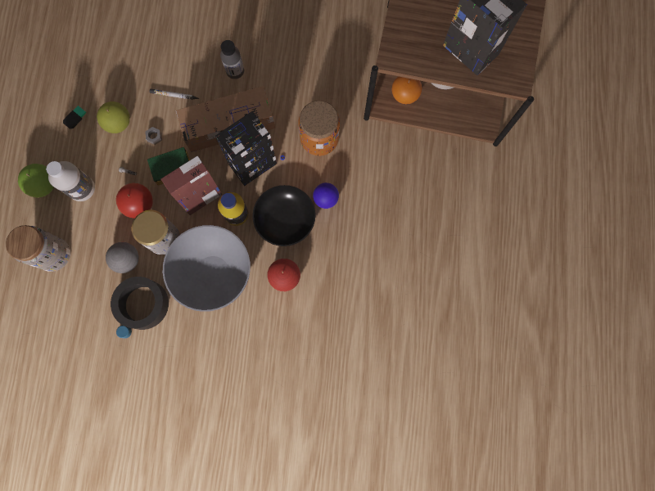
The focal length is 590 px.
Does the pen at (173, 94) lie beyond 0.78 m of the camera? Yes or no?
Yes
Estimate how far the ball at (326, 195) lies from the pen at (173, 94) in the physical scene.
Close to 0.44 m.
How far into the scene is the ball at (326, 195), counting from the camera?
Approximately 1.26 m.
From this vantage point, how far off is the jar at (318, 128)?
The jar at (318, 128) sits about 1.23 m away.
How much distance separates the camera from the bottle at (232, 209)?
That's 1.21 m.
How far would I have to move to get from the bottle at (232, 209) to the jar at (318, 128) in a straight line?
It's about 0.25 m.
